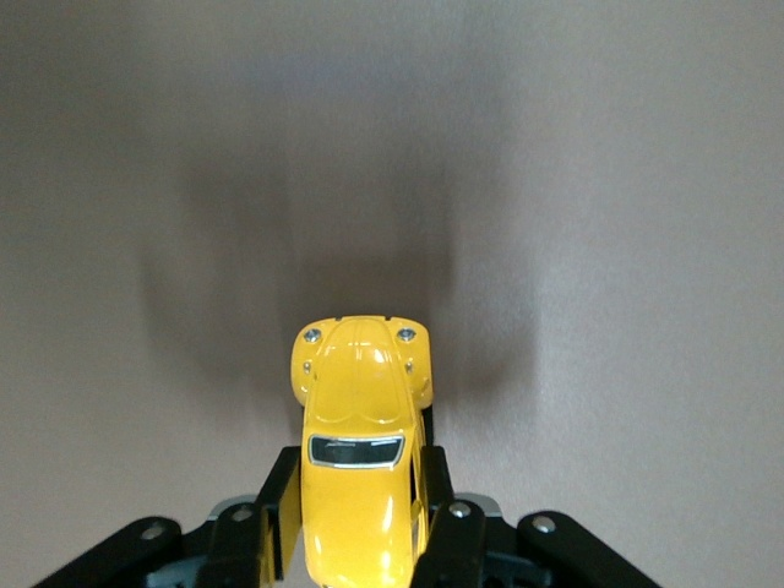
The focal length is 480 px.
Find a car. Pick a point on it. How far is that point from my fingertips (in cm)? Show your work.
Where the fingertips would meet: pixel (363, 468), depth ~ 16.4 cm
Car: pixel (363, 455), depth ~ 13.7 cm
Ahead = object depth - fingertip depth = 13.7 - 16.4 = -2.7 cm
Right of the fingertips ~ 0.2 cm
Down from the fingertips ~ -1.4 cm
Total distance = sqrt(ahead**2 + right**2 + down**2) = sqrt((-2.7)**2 + 0.2**2 + (-1.4)**2) = 3.0 cm
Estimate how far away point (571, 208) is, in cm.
15.9
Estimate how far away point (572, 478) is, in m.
0.169
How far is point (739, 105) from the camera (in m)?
0.151
